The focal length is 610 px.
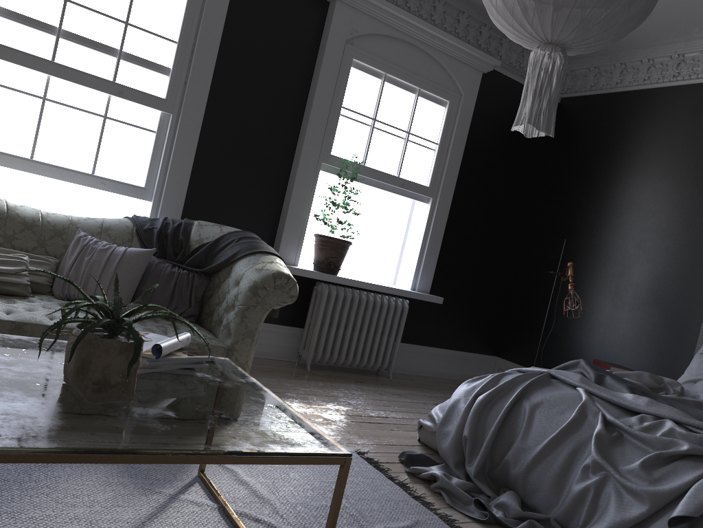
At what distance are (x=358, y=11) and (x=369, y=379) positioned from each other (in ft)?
11.2

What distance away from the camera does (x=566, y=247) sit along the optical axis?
6.84 m

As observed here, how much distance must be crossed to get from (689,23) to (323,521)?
5512 millimetres

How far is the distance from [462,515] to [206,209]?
334 cm

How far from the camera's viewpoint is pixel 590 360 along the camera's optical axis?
6356 millimetres

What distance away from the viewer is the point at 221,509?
98.9 inches

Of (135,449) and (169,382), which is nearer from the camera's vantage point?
(135,449)

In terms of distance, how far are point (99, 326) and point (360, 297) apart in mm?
4075

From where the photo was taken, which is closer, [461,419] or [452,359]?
[461,419]

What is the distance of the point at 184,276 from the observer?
4.14m

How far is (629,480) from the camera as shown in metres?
2.88

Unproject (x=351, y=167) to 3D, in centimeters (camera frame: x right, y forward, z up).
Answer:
(0, 580, 104)

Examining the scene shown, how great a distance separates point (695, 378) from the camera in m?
4.71

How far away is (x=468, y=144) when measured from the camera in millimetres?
6654

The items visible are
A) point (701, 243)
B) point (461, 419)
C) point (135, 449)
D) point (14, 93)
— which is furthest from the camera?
point (701, 243)

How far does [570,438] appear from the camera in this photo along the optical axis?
326cm

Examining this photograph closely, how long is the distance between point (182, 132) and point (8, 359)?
3250mm

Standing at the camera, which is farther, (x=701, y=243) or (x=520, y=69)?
(x=520, y=69)

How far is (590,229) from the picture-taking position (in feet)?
21.7

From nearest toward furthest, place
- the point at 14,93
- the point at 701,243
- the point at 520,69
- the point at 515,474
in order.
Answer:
the point at 515,474 < the point at 14,93 < the point at 701,243 < the point at 520,69

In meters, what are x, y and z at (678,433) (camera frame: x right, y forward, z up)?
(1.61, 2.99, -0.77)

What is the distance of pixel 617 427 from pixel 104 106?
417 cm

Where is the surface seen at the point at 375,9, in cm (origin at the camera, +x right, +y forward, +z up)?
(22, 557, 243)
